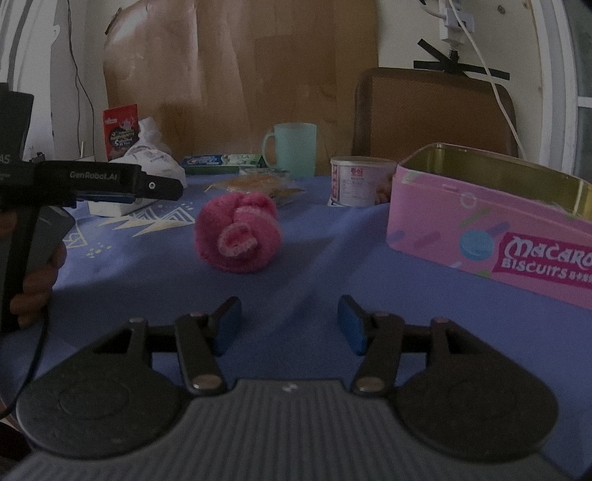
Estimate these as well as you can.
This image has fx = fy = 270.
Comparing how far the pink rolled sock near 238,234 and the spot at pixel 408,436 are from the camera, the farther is the pink rolled sock near 238,234.
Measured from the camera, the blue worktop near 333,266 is 0.202 m away.
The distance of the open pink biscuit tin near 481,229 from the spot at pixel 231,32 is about 0.630 m.
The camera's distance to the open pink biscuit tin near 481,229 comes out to 0.165 m.
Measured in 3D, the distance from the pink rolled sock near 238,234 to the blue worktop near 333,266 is 0.075 m.
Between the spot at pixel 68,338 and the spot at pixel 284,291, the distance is 0.151 m.
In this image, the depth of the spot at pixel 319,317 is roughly 0.154 m.
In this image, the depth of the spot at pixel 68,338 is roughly 0.127 m.
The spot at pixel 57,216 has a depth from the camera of 0.160 m.
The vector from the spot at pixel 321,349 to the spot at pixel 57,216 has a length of 0.211 m.
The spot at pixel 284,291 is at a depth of 0.179 m.
